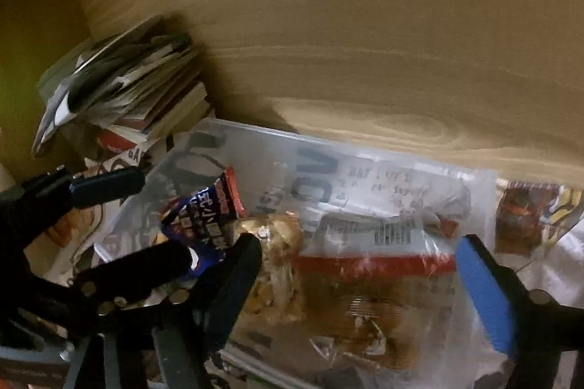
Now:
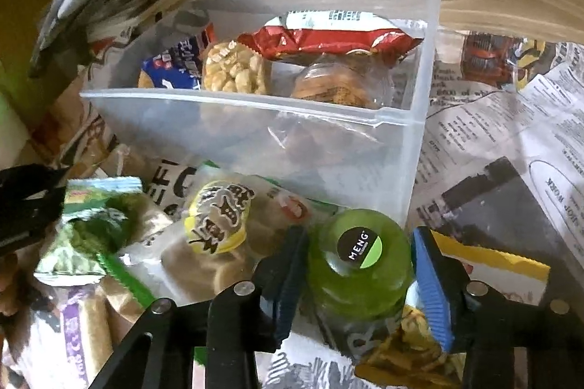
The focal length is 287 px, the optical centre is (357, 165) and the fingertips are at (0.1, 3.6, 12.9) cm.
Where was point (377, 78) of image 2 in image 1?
[423, 310]
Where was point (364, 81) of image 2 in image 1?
[409, 311]
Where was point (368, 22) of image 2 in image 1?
[418, 246]
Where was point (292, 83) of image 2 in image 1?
[334, 302]
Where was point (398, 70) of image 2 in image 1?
[444, 300]
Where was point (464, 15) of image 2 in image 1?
[507, 163]
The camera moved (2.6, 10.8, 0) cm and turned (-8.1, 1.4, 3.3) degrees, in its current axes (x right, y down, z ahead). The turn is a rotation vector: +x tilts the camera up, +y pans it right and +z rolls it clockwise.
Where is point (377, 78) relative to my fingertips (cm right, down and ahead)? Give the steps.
In image 1: (423, 310)
Lens distortion: too large to triangulate
Depth by eye ≈ 16.2 cm
Right of the camera = (x - centre x) × depth / focal length = (377 - 357) × 16.2 / 287 = 1.1 cm
Down from the camera = (y - centre y) × depth / focal length = (78 - 165) × 16.2 / 287 = -4.9 cm
Offset = (right, down, depth) - fingertips = (1.1, -4.9, 16.2) - (0.1, 3.6, 12.9) = (1.0, -8.5, 3.3) cm
Is that point where the fingertips would close? no
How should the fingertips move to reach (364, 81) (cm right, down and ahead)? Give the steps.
In image 1: (409, 311)
Lens distortion: too large to triangulate
Depth by eye ≈ 15.6 cm
Right of the camera = (x - centre x) × depth / focal length = (364 - 357) × 15.6 / 287 = 0.4 cm
Down from the camera = (y - centre y) × depth / focal length = (81 - 165) × 15.6 / 287 = -4.6 cm
Offset = (right, down, depth) - fingertips = (0.4, -4.6, 15.6) - (0.1, 3.6, 12.9) = (0.3, -8.2, 2.7) cm
Is that point where the fingertips would close? no
